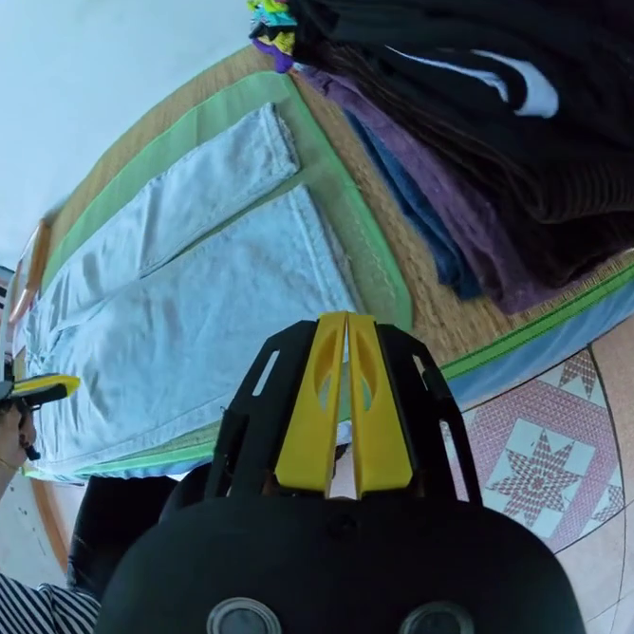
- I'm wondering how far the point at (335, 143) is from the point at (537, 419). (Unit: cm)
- 105.7 centimeters
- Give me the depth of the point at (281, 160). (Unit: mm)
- 408 millimeters
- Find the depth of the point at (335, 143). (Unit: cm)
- 39.2 centimeters
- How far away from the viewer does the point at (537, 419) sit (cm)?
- 71.1 centimeters
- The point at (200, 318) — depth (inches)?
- 15.2 inches
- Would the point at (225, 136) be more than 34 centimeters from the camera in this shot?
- Yes
